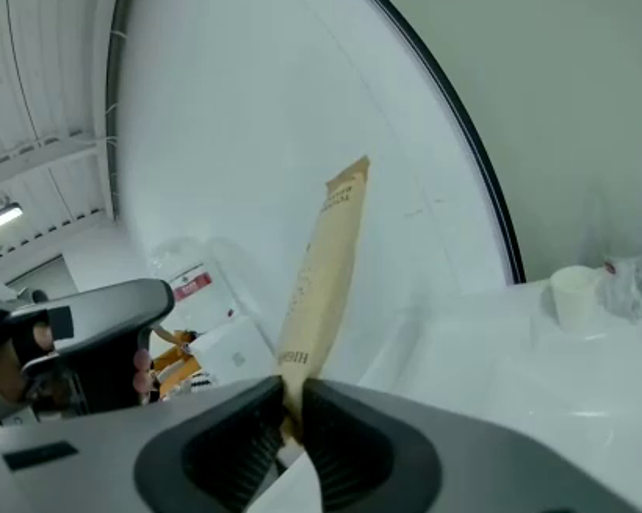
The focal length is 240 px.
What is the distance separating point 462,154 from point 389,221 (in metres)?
0.194

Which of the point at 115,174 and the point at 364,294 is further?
the point at 115,174

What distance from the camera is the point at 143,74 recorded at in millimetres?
873

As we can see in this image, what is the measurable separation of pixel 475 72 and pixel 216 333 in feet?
3.961

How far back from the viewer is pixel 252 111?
58.2cm

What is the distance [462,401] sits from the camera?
0.272 metres

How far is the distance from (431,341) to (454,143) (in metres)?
0.366

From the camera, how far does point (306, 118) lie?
0.500m

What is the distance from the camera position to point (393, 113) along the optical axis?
391 mm

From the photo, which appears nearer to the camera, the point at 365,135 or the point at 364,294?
the point at 365,135

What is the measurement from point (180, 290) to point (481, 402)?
1.036 metres

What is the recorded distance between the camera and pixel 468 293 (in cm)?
43.2

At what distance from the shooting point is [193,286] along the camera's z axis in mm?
927

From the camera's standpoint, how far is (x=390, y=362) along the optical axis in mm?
416

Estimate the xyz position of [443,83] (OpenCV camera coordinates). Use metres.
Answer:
(0.216, -0.301, 0.338)

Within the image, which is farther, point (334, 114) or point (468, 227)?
point (334, 114)

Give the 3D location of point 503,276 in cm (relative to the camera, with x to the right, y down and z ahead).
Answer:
(33.8, 3.4, 38.0)

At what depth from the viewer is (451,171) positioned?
0.374 m

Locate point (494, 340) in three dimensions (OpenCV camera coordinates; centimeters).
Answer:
(29.6, 14.0, 34.3)

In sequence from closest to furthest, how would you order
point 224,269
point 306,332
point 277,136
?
point 306,332
point 277,136
point 224,269

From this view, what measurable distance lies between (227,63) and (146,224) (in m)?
1.843

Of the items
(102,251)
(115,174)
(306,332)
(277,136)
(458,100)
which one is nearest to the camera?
(306,332)

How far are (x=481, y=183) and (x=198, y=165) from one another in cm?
95.8
